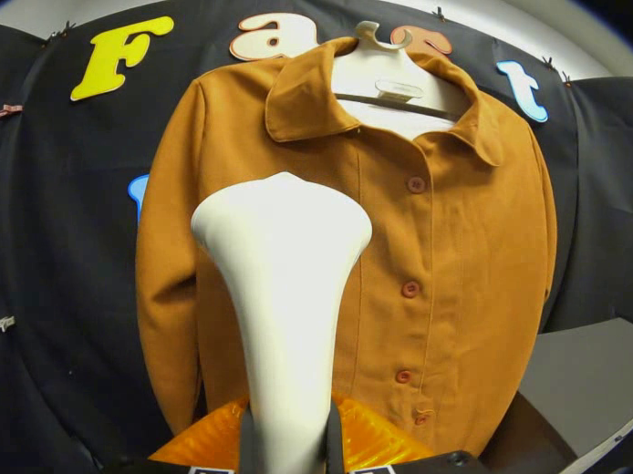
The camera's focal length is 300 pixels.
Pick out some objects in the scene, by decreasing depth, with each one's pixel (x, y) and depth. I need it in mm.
- orange button shirt: [440, 314]; 246 mm
- white clothes hanger: [377, 73]; 233 mm

